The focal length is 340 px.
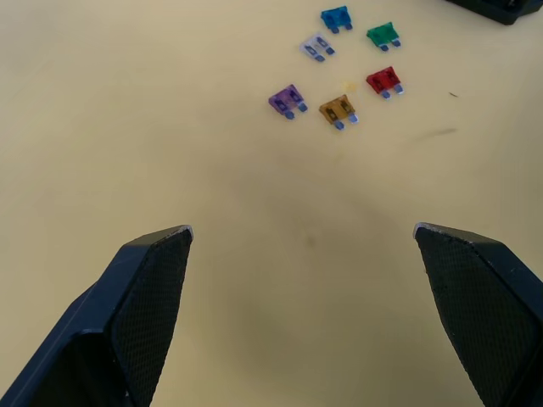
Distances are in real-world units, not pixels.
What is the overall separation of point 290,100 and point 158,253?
146 millimetres

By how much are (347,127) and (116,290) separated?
0.517ft

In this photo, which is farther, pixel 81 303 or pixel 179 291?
pixel 179 291

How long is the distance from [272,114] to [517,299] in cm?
15.5

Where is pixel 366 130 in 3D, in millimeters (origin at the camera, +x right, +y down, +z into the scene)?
(53, -41, 189)

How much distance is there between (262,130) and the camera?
0.618ft

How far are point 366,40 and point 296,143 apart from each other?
94 mm

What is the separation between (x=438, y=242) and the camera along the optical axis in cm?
9.0

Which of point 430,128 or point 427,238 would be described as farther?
point 430,128

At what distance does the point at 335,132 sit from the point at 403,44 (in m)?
0.085

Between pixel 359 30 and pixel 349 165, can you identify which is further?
pixel 359 30

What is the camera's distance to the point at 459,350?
80 millimetres

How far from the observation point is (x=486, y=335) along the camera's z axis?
2.74 inches

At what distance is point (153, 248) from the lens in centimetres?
7.5

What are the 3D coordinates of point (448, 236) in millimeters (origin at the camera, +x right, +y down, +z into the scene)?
(45, 8, 86)

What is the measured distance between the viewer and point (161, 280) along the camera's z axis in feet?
0.254

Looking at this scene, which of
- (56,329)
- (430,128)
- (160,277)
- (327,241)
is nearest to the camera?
(56,329)

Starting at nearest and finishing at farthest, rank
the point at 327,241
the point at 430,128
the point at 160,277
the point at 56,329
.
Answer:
the point at 56,329 → the point at 160,277 → the point at 327,241 → the point at 430,128

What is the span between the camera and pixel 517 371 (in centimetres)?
6.0

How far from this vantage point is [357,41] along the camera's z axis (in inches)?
8.52

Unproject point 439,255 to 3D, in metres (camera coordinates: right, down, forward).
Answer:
(0.045, 0.014, 0.090)

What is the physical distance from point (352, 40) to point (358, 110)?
0.188ft

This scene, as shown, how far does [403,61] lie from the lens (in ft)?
0.688
